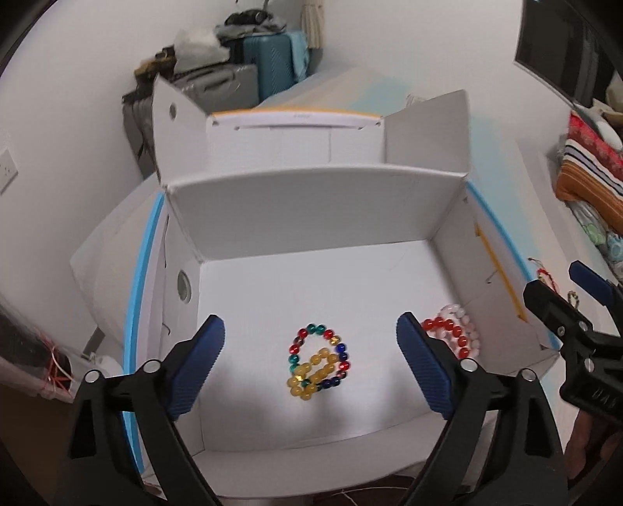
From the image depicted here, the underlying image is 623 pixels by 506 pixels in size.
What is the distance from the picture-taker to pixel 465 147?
229mm

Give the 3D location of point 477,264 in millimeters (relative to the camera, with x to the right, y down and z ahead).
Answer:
(200, 10, 236)

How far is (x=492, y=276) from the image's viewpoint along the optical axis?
0.692ft

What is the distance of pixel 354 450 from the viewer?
0.170 meters

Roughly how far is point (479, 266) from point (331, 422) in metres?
0.237

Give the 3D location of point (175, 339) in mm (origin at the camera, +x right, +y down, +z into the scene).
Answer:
(-117, 73, 175)

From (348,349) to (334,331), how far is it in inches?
0.94

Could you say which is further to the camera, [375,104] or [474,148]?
[375,104]

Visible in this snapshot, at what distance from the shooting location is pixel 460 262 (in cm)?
26.7

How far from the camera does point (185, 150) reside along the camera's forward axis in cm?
24.9

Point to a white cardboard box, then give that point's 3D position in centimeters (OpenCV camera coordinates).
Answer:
(311,202), at (0.2, -5.4, 23.8)

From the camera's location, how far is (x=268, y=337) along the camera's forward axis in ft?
0.769

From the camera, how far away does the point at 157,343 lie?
0.140 metres

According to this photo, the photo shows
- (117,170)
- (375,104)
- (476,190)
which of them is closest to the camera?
(476,190)

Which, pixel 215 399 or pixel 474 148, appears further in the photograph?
pixel 474 148

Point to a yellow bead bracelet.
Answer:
[311, 375]

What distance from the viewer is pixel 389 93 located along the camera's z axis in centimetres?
80.3

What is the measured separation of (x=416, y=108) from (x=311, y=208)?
0.269 metres

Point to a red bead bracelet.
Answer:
(447,325)

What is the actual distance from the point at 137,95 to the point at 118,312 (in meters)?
0.623
